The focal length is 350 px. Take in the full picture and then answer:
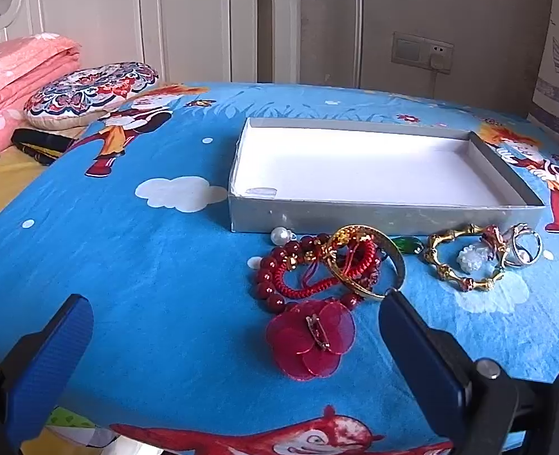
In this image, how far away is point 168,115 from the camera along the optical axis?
1.536 feet

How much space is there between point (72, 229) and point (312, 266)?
201 mm

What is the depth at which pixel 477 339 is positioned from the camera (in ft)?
0.62

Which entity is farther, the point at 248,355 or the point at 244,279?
the point at 244,279

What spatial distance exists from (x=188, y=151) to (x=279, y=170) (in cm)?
11.5

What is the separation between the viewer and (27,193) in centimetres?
30.0

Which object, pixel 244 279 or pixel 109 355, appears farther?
pixel 244 279

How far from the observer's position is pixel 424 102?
58.9cm

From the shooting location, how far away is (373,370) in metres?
0.18

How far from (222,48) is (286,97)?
1.678 ft

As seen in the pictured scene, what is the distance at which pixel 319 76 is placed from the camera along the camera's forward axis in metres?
0.93

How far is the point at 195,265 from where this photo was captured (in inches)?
9.35

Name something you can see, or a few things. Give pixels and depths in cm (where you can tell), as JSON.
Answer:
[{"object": "loose white pearl", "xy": [281, 234], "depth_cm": 25.2}, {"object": "plain gold bangle", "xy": [373, 264]}, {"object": "red fabric flower brooch", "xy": [312, 338], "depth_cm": 17.0}, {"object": "blue cartoon-print tablecloth", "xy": [154, 269], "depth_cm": 23.1}]

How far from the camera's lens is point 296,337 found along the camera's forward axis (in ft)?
0.56

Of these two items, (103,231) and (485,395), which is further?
(103,231)

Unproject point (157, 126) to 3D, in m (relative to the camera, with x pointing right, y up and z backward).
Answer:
(-0.165, 0.136, -0.436)

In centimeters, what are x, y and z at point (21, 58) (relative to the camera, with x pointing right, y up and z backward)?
(-81.6, 53.4, -78.4)

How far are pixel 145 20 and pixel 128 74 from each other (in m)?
0.34
